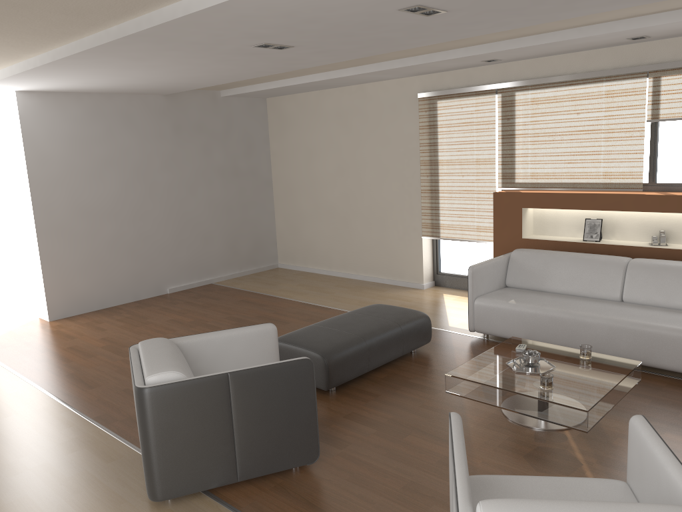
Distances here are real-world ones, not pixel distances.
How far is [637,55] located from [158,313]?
5492 mm

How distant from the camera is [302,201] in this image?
8446 millimetres

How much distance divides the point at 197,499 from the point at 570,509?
6.68ft

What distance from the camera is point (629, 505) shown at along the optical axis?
169 centimetres

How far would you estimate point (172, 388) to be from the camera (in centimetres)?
290

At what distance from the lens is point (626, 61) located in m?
5.25

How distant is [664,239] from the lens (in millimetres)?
5299

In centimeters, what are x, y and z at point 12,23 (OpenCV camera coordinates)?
(-200, -141, 359)

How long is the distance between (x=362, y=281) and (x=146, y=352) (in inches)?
188

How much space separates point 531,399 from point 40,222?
18.0ft

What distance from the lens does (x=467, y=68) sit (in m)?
6.32

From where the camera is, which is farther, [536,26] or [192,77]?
[192,77]

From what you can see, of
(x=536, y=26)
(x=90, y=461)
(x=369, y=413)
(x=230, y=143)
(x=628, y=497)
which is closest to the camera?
(x=628, y=497)

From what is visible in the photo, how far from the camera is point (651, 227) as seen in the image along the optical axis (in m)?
5.47

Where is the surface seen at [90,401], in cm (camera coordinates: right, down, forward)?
(-186, 108, 437)

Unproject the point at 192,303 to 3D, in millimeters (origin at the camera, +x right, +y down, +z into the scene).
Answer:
(-1798, 567, 7134)

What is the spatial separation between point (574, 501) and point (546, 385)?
178 centimetres

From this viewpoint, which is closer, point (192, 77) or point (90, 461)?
point (90, 461)

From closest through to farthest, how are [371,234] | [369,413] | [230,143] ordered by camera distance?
[369,413] → [371,234] → [230,143]

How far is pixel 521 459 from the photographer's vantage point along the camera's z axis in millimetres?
3280

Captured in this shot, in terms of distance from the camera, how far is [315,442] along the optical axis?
3.24 metres

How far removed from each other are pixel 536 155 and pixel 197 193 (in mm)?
4350

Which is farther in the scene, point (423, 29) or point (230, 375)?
point (423, 29)
